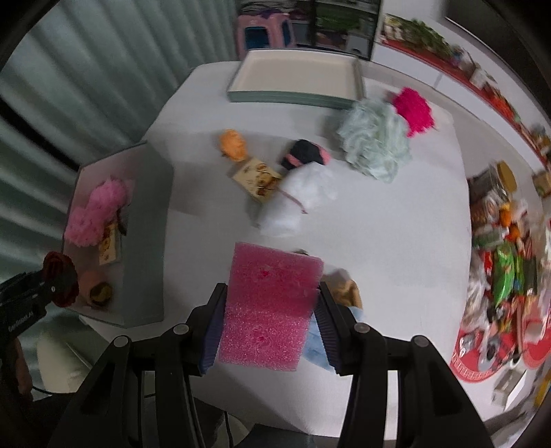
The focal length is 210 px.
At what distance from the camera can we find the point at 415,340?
6.0cm

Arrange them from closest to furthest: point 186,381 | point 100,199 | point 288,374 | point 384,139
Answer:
point 186,381 < point 384,139 < point 288,374 < point 100,199

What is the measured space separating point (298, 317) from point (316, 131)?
352mm

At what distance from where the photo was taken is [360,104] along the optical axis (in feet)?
0.810

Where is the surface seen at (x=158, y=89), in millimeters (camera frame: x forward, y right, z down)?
(731, -530, -698)

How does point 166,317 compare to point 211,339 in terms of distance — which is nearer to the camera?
point 211,339

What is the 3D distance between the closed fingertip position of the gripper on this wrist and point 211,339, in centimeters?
6.0

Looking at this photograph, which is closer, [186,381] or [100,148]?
[186,381]

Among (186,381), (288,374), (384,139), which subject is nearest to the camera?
(186,381)

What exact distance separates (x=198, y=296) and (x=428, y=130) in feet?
1.883

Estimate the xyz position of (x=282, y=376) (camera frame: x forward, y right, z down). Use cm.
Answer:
(25.9, 1.8, 20.5)

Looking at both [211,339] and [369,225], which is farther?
[369,225]

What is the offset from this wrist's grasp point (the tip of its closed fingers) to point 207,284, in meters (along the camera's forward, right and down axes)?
(0.176, -0.095, 0.038)

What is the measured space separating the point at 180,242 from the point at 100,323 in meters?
0.264

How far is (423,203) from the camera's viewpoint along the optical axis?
0.299 metres

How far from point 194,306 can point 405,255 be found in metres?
0.336

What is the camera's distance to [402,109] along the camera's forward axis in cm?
30.0

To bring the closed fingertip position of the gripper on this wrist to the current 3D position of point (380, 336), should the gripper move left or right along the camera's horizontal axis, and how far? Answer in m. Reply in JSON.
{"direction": "right", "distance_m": 0.040}

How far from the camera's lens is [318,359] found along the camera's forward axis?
0.226 m

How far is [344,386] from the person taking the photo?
0.244 m

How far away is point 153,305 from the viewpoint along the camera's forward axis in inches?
10.83

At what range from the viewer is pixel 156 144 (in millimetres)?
389

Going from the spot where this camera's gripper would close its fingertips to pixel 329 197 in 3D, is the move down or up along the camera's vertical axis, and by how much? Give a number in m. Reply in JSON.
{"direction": "up", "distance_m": 0.086}

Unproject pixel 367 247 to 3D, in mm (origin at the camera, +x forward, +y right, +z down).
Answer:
(293, 145, 19)

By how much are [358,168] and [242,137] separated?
215mm

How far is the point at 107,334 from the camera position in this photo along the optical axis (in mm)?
295

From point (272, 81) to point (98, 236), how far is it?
486 millimetres
